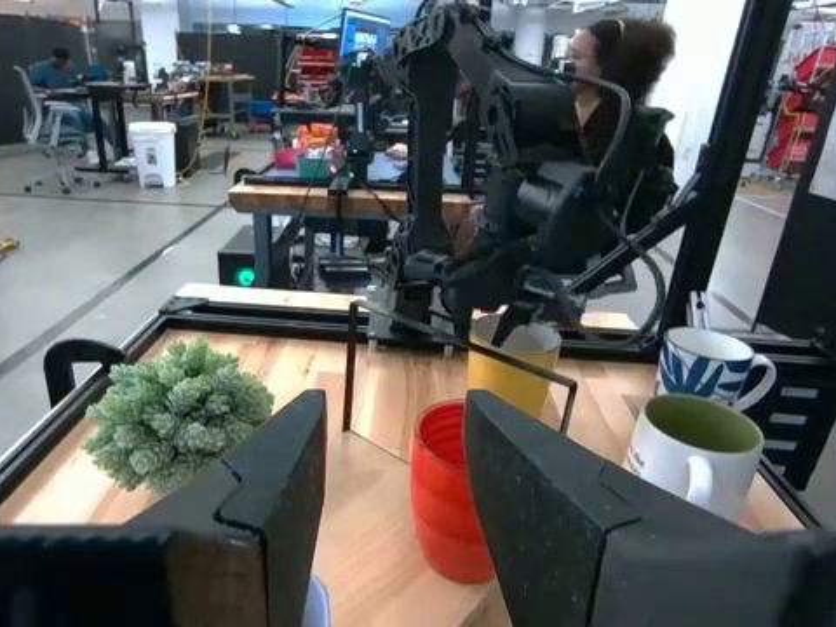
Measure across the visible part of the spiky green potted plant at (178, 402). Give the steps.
Real span ≈ 13.9 cm
Opposite edges: (97, 466), (236, 358)
Span in pixels = √((236 − 97)² + (466 − 358)²) = 176 px
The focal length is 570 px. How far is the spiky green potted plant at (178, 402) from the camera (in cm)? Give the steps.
Depth = focal length × real span / span in pixels = 570 × 13.9 / 176 = 45.0 cm
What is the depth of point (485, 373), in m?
0.585
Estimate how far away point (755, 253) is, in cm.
336.2
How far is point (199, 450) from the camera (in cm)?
43.8
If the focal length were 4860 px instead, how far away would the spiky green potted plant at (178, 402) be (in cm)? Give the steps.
Depth = focal length × real span / span in pixels = 4860 × 13.9 / 176 = 383.8 cm
